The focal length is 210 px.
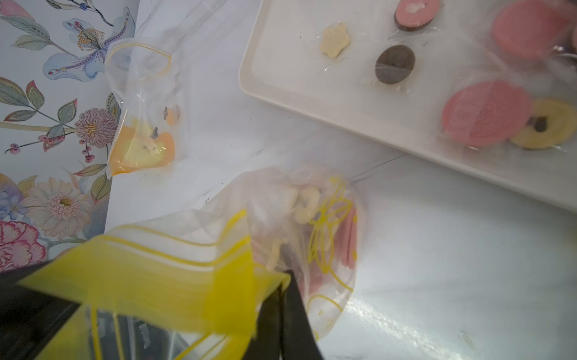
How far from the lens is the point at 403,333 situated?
0.598 feet

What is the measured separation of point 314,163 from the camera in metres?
0.23

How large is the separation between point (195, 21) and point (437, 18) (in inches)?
14.42

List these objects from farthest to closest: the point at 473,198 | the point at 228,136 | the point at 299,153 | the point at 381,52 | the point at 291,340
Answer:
the point at 228,136
the point at 299,153
the point at 381,52
the point at 473,198
the point at 291,340

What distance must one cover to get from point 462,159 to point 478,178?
0.64 inches

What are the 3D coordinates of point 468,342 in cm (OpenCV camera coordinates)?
(12.8, 10.7, 16.2)

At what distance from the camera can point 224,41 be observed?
1.022 ft

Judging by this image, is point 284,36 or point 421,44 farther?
point 284,36

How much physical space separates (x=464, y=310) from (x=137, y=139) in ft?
1.50

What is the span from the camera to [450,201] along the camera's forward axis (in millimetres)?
169

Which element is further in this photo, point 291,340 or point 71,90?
point 71,90

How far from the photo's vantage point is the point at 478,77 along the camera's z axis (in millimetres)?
156

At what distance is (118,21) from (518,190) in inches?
30.19

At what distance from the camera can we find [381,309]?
0.19 meters

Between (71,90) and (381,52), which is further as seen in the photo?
(71,90)

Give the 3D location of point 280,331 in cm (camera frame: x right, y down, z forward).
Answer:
(-0.3, 4.5, 6.9)

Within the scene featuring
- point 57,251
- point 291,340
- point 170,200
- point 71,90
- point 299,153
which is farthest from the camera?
point 57,251

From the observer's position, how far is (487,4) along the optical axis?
0.512 feet

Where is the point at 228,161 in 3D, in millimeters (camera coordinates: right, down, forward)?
(-86, -25, 293)

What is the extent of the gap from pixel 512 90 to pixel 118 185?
2.093 feet

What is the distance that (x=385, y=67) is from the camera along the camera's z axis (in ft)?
0.62

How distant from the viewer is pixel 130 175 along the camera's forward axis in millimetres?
445

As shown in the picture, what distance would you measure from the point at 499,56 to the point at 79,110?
71.3 cm
